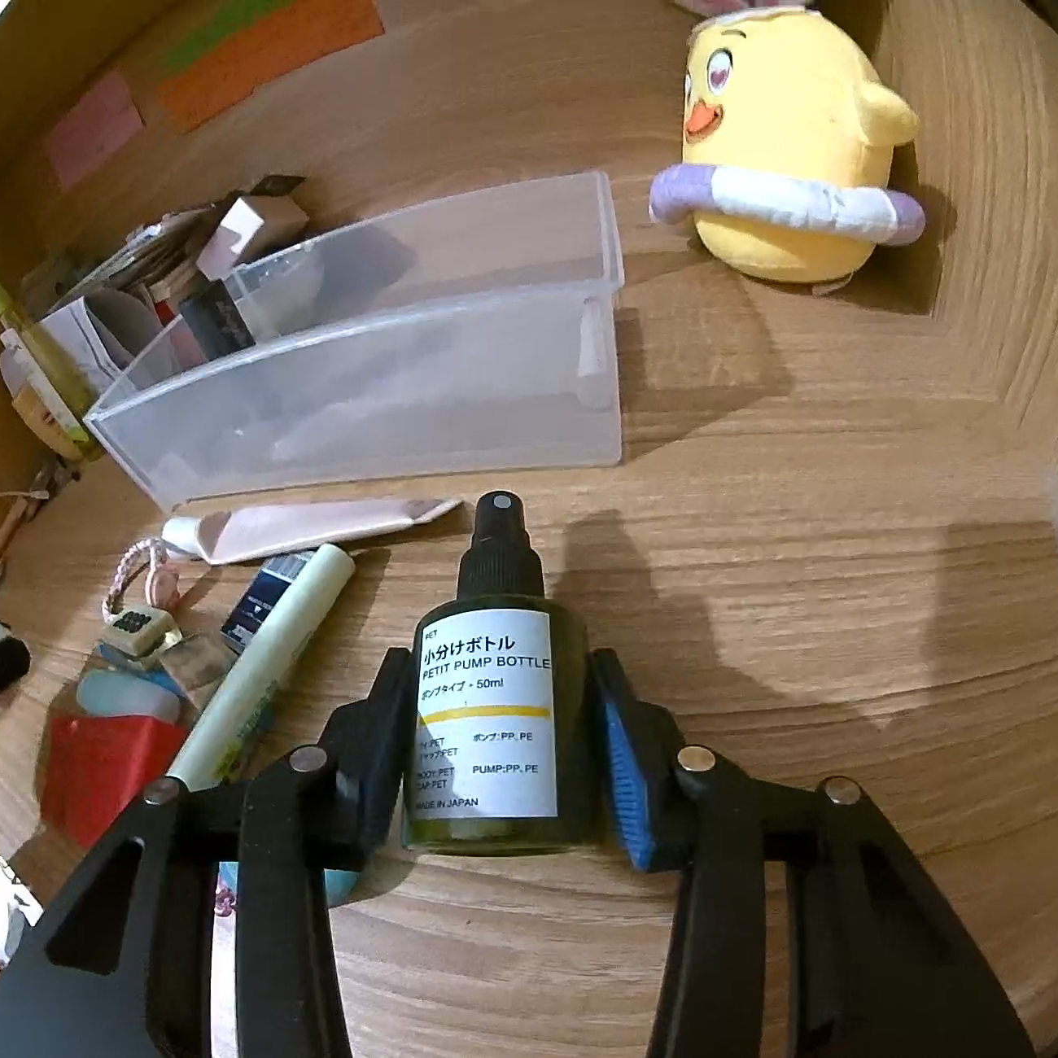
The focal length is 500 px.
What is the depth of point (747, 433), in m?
0.17
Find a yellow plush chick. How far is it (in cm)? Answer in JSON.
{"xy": [774, 211], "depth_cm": 15.8}
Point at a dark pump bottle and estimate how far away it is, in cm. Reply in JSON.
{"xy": [498, 776], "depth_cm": 8.3}
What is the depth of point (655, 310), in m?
0.24
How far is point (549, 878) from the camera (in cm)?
10.2
